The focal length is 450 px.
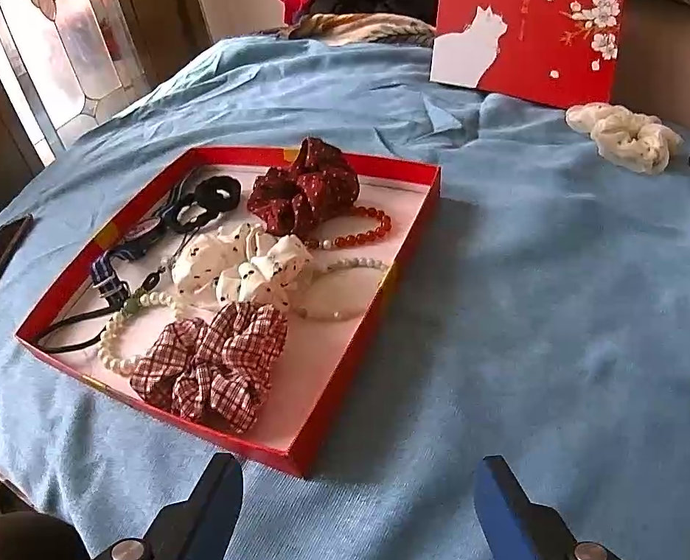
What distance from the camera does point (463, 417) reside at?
0.226 metres

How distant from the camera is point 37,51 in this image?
765 mm

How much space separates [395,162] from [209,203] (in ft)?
0.521

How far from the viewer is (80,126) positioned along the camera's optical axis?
0.939 m

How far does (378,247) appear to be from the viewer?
1.076ft

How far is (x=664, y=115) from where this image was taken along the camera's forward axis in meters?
0.482

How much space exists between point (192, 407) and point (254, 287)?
7.9 centimetres

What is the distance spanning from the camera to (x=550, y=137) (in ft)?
1.417

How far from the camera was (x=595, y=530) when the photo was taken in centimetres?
16.8

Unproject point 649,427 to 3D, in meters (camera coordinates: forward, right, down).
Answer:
(0.201, 0.171, 0.077)

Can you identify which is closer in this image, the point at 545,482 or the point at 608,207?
the point at 545,482

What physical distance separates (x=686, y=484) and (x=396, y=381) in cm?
17.9

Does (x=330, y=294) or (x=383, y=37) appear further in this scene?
(x=383, y=37)

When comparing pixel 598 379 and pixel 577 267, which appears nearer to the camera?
pixel 598 379

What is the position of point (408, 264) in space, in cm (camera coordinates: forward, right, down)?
(31.5, 4.4, -1.1)

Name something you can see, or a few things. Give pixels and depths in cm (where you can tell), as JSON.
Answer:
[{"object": "red bead bracelet", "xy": [366, 226]}, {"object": "red tray", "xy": [360, 341], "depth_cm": 25.1}, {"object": "checked scrunchie", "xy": [211, 362], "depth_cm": 23.9}, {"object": "dark red scrunchie", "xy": [303, 189], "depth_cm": 34.0}, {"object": "white dotted scrunchie", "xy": [240, 267], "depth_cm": 28.2}, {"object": "red box lid", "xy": [531, 20], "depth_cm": 45.6}]

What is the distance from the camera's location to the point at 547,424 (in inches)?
8.47

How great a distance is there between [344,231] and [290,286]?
0.244ft
